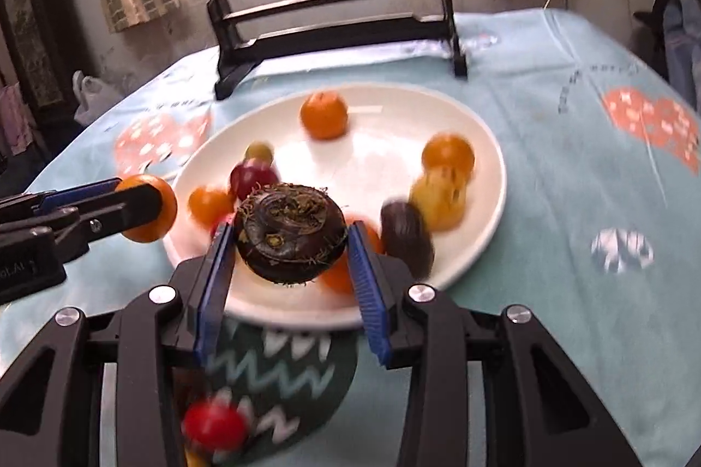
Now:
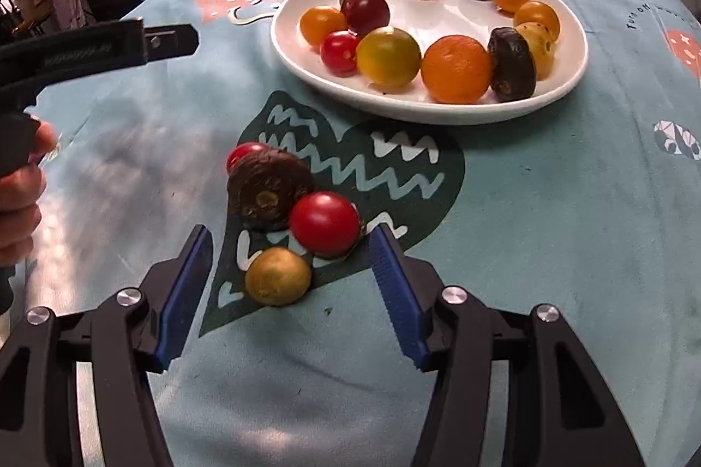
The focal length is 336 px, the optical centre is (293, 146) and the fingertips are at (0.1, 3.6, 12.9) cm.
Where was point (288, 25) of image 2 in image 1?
[184, 201]
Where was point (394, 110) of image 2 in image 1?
[276, 323]
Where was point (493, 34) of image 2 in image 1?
[381, 213]
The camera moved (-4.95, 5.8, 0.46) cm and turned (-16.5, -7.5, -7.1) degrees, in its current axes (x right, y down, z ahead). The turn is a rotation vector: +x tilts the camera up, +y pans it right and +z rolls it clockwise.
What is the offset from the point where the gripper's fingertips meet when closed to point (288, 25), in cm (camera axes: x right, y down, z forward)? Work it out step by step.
Same point in image 1: (184, 201)
Lens distortion: too large to triangulate
Estimated depth ≈ 26.9 cm
Right of the camera ≈ -0.4 cm
Down from the camera ≈ -10.1 cm
From the fingertips = (right, down, depth) − fingertips = (-0.4, -10.1, 26.9) − (0.1, 3.6, 12.9) = (-0.5, -13.7, 14.0) cm
Between the fingers? no
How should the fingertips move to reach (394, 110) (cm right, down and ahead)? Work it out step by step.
Same point in image 1: (276, 323)
Lens distortion: too large to triangulate
Estimated depth ≈ 16.6 cm
Right of the camera ≈ 5.2 cm
Down from the camera ≈ -1.8 cm
From the fingertips = (right, down, depth) − fingertips = (5.2, -1.8, 16.6) − (0.1, 3.6, 12.9) = (5.1, -5.4, 3.7) cm
Between the fingers? no
